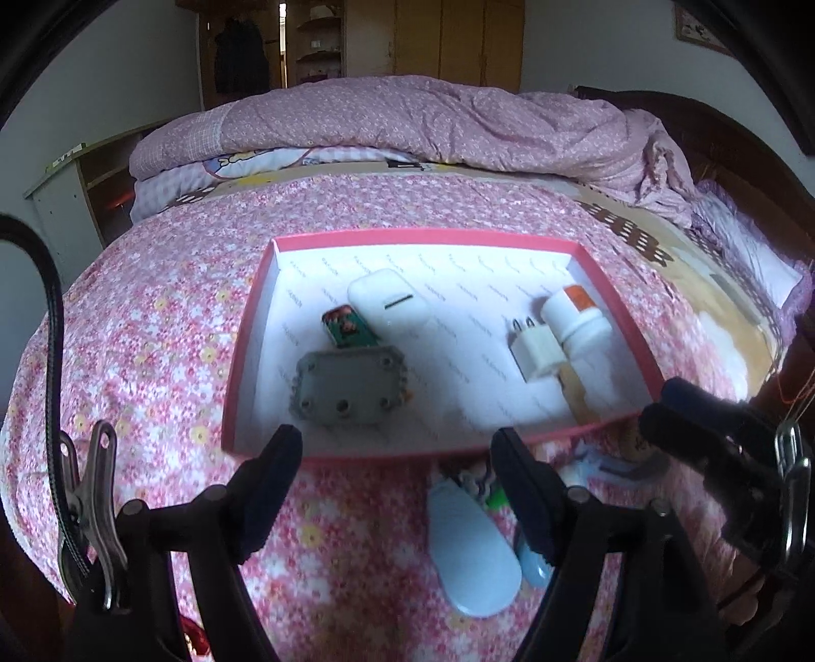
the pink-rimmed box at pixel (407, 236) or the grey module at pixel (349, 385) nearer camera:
The grey module
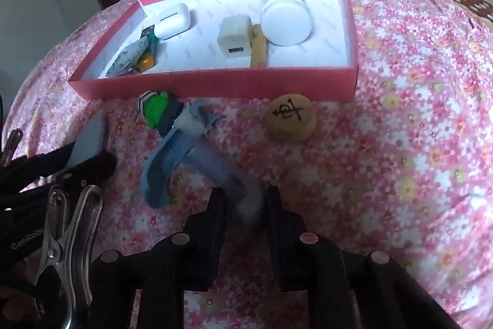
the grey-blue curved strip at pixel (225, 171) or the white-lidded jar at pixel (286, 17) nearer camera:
The grey-blue curved strip
